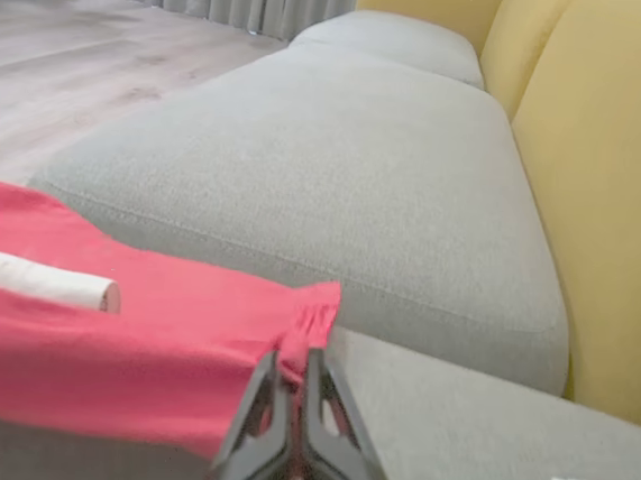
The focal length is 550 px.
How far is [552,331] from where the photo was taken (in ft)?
1.617

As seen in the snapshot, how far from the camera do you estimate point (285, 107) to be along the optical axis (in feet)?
2.531

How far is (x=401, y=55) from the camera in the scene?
5.056ft

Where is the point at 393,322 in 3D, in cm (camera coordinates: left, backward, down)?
(-6.2, -46.9, 7.0)

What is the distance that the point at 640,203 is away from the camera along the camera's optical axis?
21.07 inches

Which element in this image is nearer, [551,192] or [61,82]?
[551,192]

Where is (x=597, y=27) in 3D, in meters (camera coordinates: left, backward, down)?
(-0.436, -0.944, -0.332)

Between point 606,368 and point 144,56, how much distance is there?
7.711ft

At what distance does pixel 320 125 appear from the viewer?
0.727 meters

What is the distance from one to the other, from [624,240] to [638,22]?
1.233 ft

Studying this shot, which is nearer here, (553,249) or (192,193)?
(192,193)

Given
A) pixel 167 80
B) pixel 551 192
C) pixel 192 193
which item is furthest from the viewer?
pixel 167 80

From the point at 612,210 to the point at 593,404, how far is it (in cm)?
21.0

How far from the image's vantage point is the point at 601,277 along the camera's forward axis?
54.3 centimetres

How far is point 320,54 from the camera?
1197 millimetres

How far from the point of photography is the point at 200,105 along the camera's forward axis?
716 millimetres

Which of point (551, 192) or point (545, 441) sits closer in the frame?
point (545, 441)

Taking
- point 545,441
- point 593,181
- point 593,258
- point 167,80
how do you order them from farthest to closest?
point 167,80 > point 593,181 > point 593,258 > point 545,441

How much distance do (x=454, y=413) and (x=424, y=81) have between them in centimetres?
99.8

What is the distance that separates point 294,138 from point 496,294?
0.973 ft

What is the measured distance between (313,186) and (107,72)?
5.881 ft

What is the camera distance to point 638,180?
561mm

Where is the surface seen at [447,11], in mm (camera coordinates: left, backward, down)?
(-523, -2484, -938)
